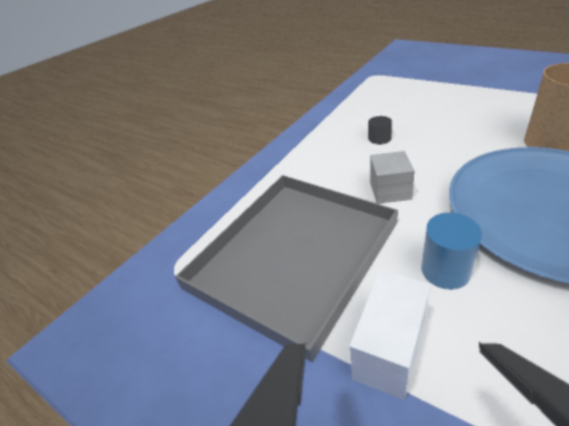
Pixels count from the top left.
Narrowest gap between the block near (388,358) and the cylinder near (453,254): 2.9cm
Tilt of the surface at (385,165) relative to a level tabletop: 0°
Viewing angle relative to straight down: 49°
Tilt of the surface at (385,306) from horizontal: 0°
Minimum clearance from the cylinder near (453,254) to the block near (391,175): 6.4cm
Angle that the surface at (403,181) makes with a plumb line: 0°
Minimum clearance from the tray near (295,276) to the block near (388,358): 1.9cm
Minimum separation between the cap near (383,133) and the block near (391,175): 6.5cm
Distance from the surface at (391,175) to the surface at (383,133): 10.0cm
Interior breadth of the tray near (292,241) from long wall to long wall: 11.6cm
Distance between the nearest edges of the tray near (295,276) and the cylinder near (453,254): 3.2cm
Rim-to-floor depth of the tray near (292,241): 1.4cm
